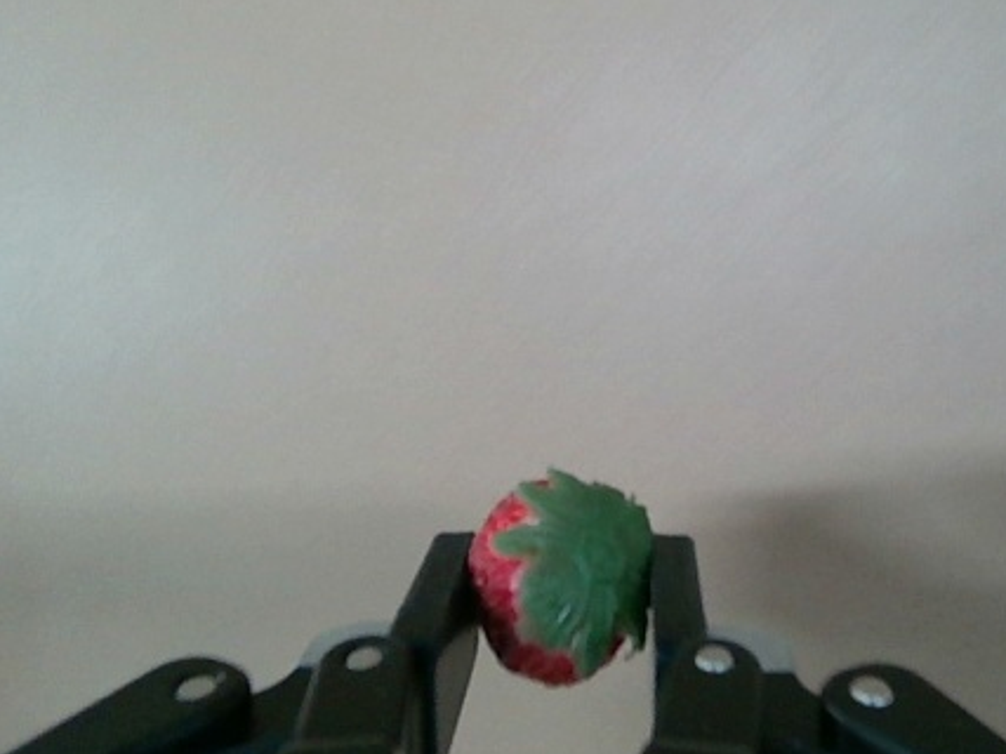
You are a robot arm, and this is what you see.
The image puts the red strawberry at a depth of 14.1 cm.
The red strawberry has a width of 2.8 cm.
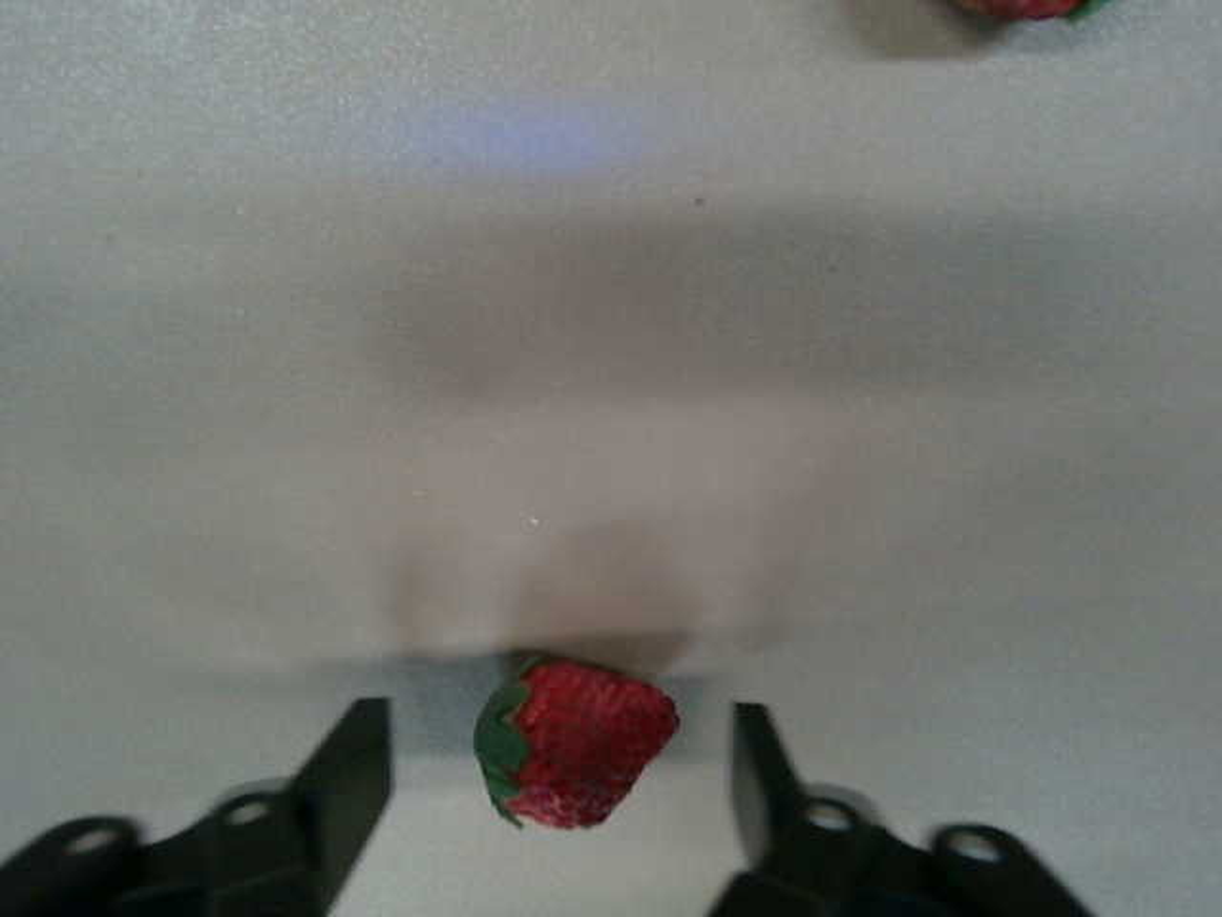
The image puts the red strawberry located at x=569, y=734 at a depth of 13.0 cm.
